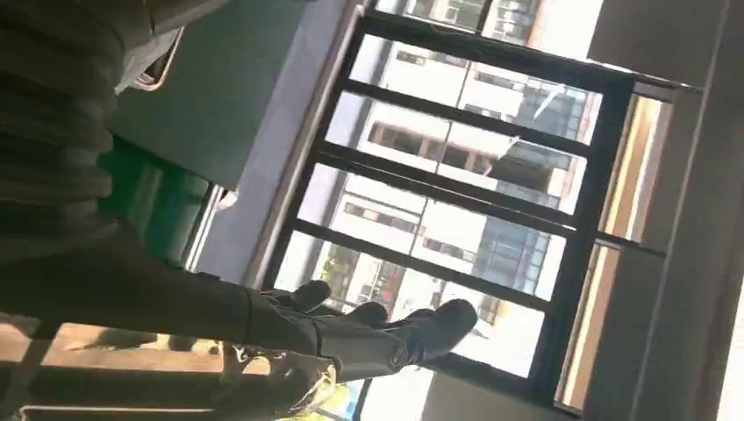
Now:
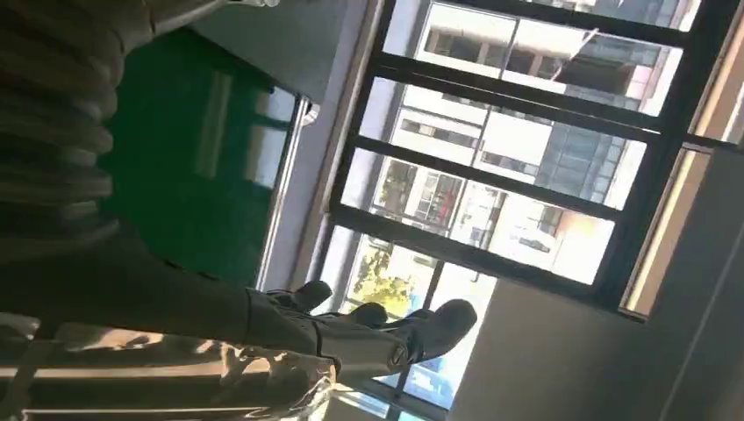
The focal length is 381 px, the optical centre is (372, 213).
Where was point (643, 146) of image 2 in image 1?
[563, 240]
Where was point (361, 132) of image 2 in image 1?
[299, 215]
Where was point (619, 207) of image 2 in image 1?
[547, 298]
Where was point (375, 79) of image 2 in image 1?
[317, 165]
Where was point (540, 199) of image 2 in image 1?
[477, 289]
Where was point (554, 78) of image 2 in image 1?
[486, 174]
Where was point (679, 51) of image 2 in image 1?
[584, 160]
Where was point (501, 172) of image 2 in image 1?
[440, 259]
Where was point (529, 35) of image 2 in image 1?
[462, 136]
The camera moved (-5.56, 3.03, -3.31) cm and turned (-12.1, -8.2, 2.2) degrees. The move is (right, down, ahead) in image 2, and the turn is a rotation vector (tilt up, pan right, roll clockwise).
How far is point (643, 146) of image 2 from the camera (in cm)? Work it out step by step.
Same point in image 1: (563, 240)
Lens distortion: small
Corrected for the turn = (563, 240) rotated by (12.1, 8.2, -2.2) degrees = (639, 149)
Parallax in x = 639 - 643 = -4 px, too small to triangulate
Depth by eye ≈ 233.1 cm
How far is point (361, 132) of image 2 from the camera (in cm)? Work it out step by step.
Same point in image 1: (299, 215)
Lens distortion: small
Corrected for the turn = (299, 215) rotated by (12.1, 8.2, -2.2) degrees = (352, 136)
Parallax in x = 352 - 361 = -9 px, too small to triangulate
Depth by eye ≈ 296.6 cm
